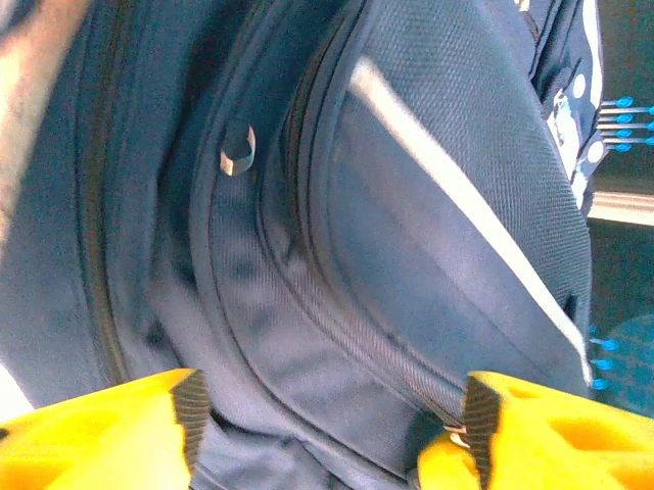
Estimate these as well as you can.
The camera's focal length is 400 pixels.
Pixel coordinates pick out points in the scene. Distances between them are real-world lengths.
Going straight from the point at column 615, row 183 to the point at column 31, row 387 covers 906 millimeters.
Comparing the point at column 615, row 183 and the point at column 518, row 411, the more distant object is the point at column 615, row 183.
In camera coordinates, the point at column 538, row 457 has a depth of 60 millimeters.
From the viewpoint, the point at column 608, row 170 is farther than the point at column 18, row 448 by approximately 664 millimeters.
